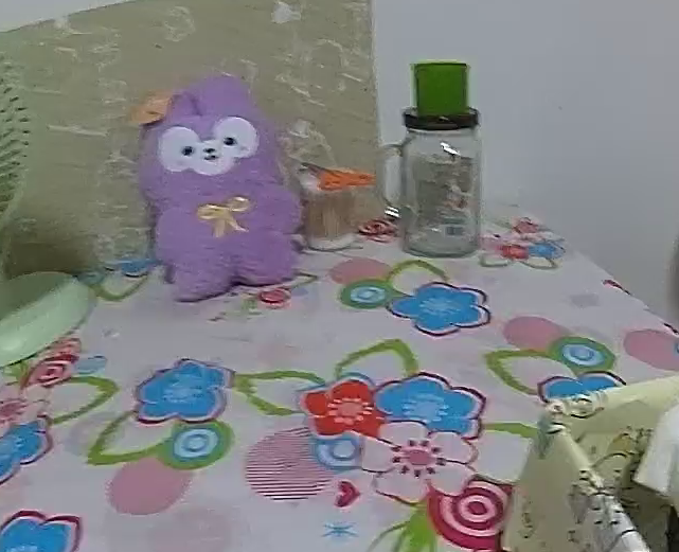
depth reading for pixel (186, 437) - 40.8 cm
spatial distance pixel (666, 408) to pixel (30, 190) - 64.6 cm
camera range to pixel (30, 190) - 65.8 cm
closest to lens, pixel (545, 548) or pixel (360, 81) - pixel (545, 548)
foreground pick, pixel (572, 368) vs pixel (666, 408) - pixel (666, 408)
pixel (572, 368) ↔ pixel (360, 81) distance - 40.4 cm
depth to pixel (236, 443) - 39.8 cm
